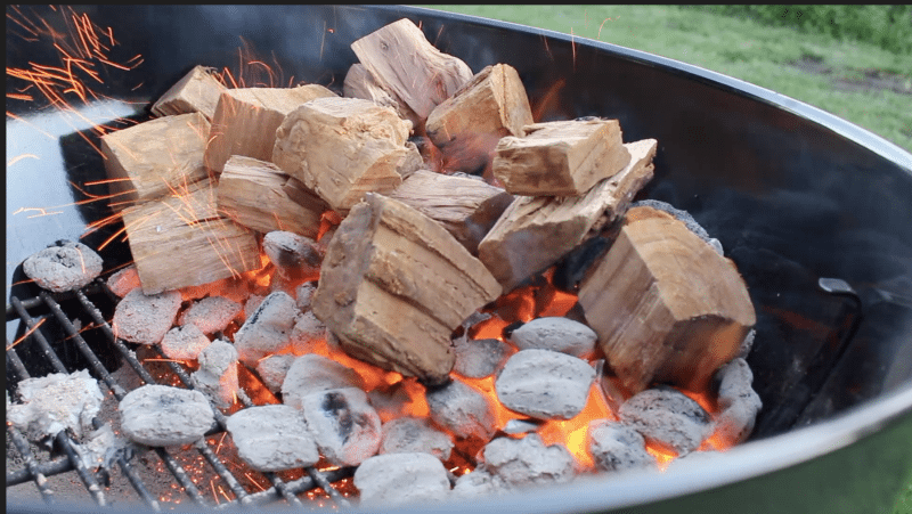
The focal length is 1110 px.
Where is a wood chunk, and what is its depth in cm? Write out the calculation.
Location: (399, 287)
Opposite edges: (351, 210), (449, 369)
Apparent span = sqrt((449 - 351)^2 + (369 - 210)^2) = 187 px
Actual span ≈ 10.6 cm
Depth = focal length * actual span / apparent span = 1110 * 10.6 / 187 = 62.9 cm
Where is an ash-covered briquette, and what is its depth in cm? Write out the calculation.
Location: (401, 479)
Opposite edges: (353, 481), (447, 478)
Apparent span = sqrt((447 - 353)^2 + (481 - 478)^2) = 94 px
Actual span ≈ 4.9 cm
Depth = focal length * actual span / apparent span = 1110 * 4.9 / 94 = 57.9 cm
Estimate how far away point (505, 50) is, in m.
0.865
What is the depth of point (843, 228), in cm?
65.3
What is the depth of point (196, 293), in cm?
75.6
